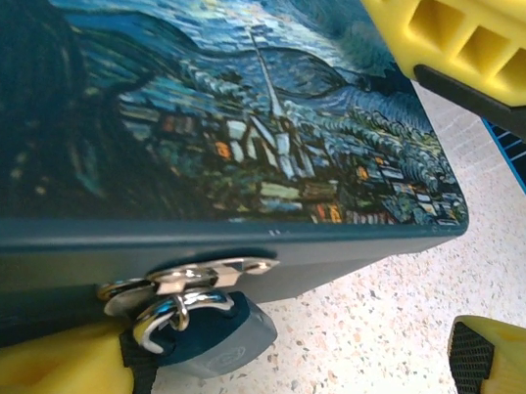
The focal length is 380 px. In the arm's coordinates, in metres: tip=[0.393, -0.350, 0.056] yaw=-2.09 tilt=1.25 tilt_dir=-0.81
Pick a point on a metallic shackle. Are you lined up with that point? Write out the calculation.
Metallic shackle: pixel (173, 308)
Going straight down, the gripper lands at: (213, 367)
Offset right in the image ≈ -0.035 m
Offset up in the image ≈ -0.004 m
Image right, in the arm's axes = (cos(yaw), sin(yaw)) = (cos(-2.09), sin(-2.09)) = (-0.496, -0.868)
Image up, in the arm's axes = (-sin(yaw), cos(yaw)) = (0.868, -0.496)
Move = offset right × image right + offset up × image up = -0.035 × (-0.496, -0.868) + (-0.004) × (0.868, -0.496) = (0.014, 0.032) m
New position = tip + move = (0.393, -0.350) + (0.014, 0.032) = (0.407, -0.318) m
Length of the move = √(0.014² + 0.032²) = 0.035 m
Lined up (within 0.02 m)? 0.035 ≥ 0.02, so no
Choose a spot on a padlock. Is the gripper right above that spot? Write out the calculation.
Padlock: pixel (219, 341)
Going straight down, the gripper lands at: (213, 367)
Offset right in the image ≈ -0.018 m
Offset up in the image ≈ -0.003 m
Image right, in the arm's axes = (cos(yaw), sin(yaw)) = (cos(-2.09), sin(-2.09)) = (-0.496, -0.868)
Image up, in the arm's axes = (-sin(yaw), cos(yaw)) = (0.868, -0.496)
Move = offset right × image right + offset up × image up = -0.018 × (-0.496, -0.868) + (-0.003) × (0.868, -0.496) = (0.006, 0.017) m
New position = tip + move = (0.393, -0.350) + (0.006, 0.017) = (0.399, -0.333) m
Length of the move = √(0.006² + 0.017²) = 0.018 m
Lined up (within 0.02 m)? 0.018 < 0.02, so yes
